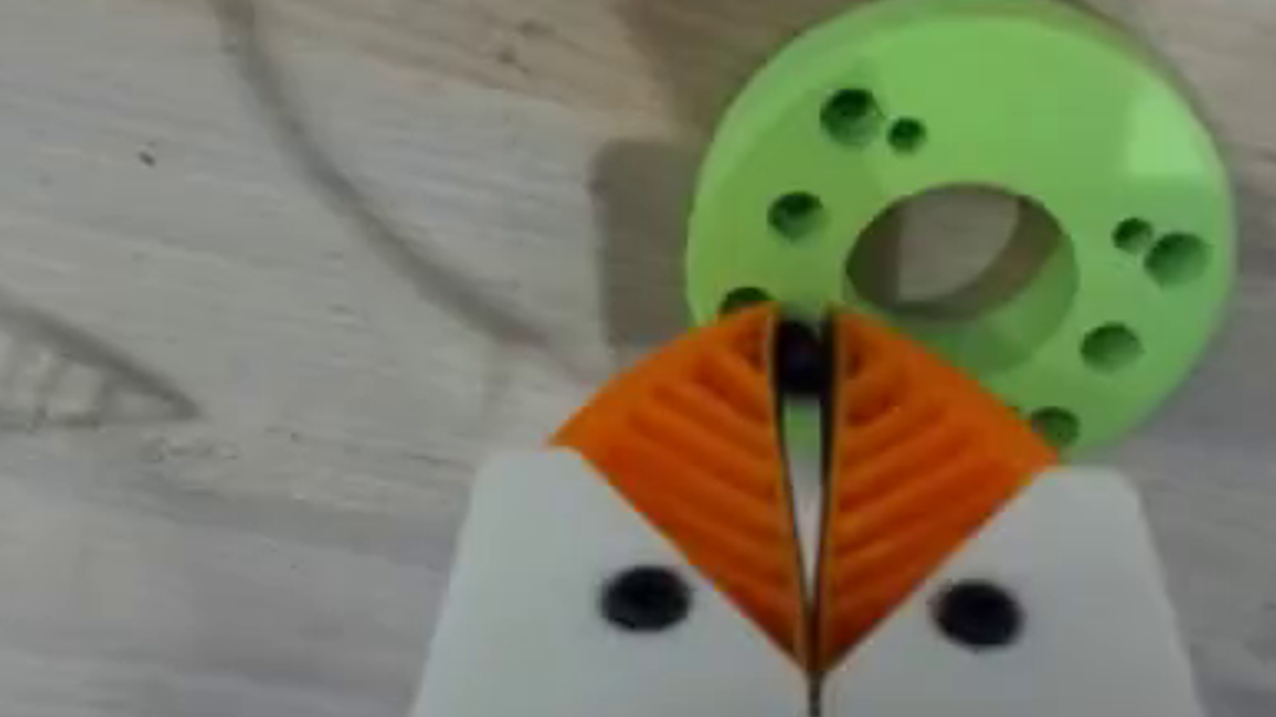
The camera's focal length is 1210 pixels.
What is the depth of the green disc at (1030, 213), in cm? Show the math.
Actual span ≈ 8.7 cm
Opposite edges: (730, 109), (1230, 283)
Apparent span = √((1230 − 730)² + (283 − 109)²) = 529 px
Depth = focal length × actual span / apparent span = 1210 × 8.7 / 529 = 19.9 cm
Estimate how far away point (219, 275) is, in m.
0.222
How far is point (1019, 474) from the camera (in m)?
0.163
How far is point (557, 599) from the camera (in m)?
0.140
